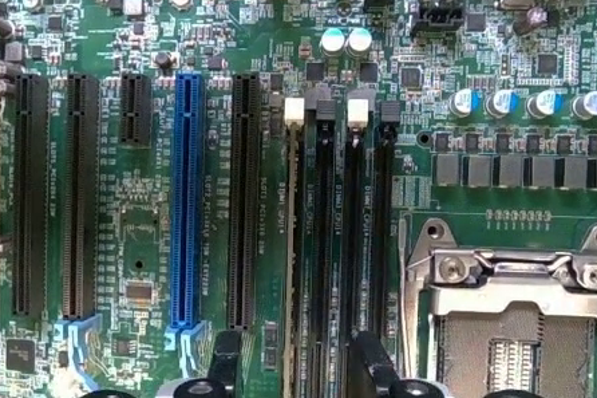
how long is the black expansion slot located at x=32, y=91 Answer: Best guess, 88mm.
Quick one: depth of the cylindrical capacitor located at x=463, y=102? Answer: 177mm, roughly.
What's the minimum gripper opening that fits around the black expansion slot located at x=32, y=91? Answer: Best guess: 12mm.
